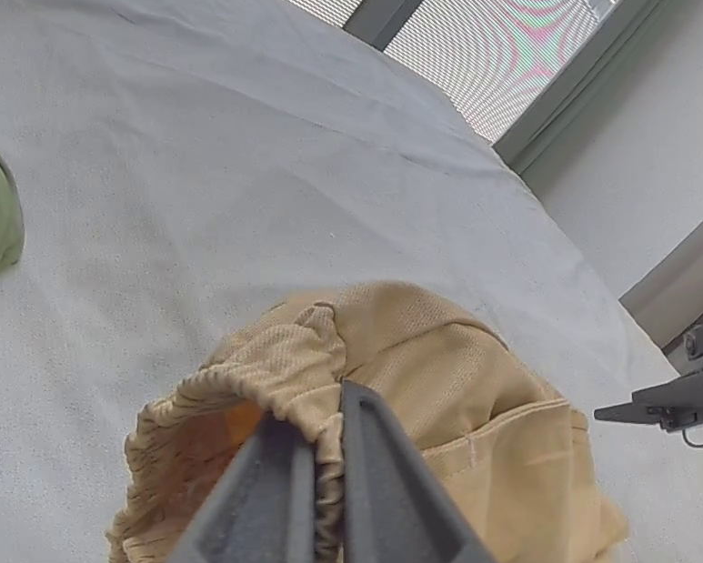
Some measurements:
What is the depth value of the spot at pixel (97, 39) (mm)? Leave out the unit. 385
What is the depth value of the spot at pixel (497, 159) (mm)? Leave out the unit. 1379
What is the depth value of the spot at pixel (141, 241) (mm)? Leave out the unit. 295
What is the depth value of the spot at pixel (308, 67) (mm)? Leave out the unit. 777
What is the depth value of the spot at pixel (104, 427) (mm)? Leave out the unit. 214
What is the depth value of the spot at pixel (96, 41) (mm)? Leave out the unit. 381
